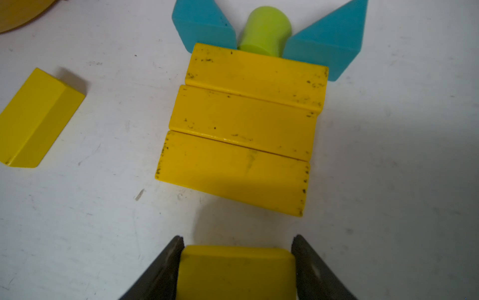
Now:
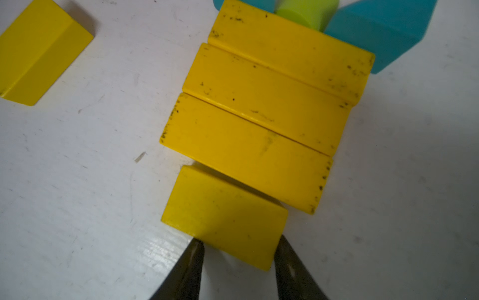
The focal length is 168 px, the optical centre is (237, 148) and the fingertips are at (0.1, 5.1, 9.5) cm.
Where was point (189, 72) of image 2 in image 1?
[173, 111]
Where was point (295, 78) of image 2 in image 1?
[264, 99]
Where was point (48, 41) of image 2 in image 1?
[46, 108]
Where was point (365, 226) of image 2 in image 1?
[353, 217]
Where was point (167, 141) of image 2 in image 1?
[162, 176]
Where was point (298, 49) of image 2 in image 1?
[263, 75]
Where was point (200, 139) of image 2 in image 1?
[191, 169]
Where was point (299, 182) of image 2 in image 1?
[284, 190]
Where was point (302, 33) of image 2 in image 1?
[264, 61]
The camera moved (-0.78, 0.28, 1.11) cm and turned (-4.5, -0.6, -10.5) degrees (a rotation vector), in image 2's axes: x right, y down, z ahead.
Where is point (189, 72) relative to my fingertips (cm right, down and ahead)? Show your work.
In image 1: (173, 111)
Lens distortion: small, but non-square pixels can throw off triangulation
Estimated depth ≈ 9.5 cm
Right of the camera ≈ -2.7 cm
Down from the camera ≈ -4.0 cm
Offset = (right, down, depth) − fingertips = (-2.7, -4.0, 9.5) − (0.1, 5.1, 9.5) = (-2.8, -9.1, 0.0) cm
Would closing now pinch that exact spot? no
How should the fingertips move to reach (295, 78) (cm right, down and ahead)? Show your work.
In image 1: (264, 99)
Lens distortion: small
Without the rotation = (264, 99) rotated by (4.5, 0.6, 10.5) degrees = (276, 90)
Parallax in x = 276 − 295 = -19 px
Pixels from centre = 276 − 237 = 39 px
Depth = (focal length × move right − pixels from centre × move ahead) / parallax = (168 × (-0.78) − 39 × 1.11) / (-19) = (-131.04 − 43.29) / (-19) = -174.33 / (-19) = 9.2 cm
Right of the camera ≈ 3.1 cm
Down from the camera ≈ -3.6 cm
Offset = (right, down, depth) − fingertips = (3.1, -3.6, 9.2) − (0.1, 5.1, 9.5) = (3.0, -8.7, -0.3) cm
Would closing now pinch that exact spot? no
